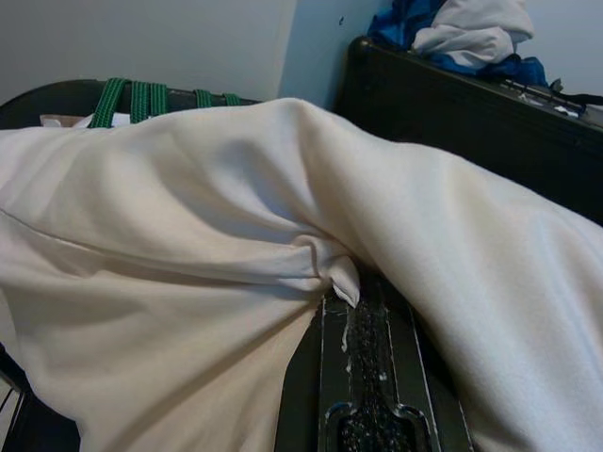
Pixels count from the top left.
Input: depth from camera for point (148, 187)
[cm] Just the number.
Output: 11
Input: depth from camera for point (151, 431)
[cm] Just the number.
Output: 10
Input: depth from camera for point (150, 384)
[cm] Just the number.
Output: 11
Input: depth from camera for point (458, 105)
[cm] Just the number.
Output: 50
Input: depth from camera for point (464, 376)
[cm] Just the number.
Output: 7
